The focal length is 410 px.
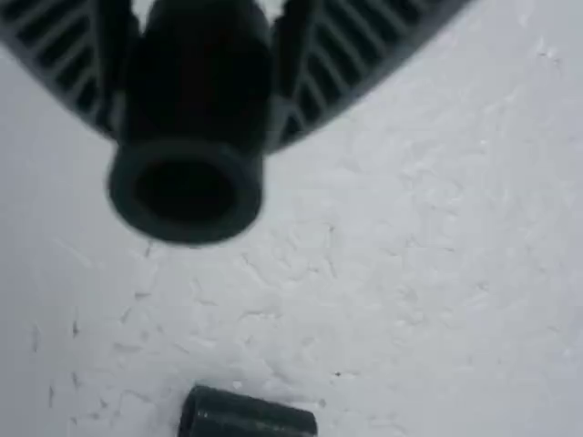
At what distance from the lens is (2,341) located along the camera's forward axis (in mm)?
269
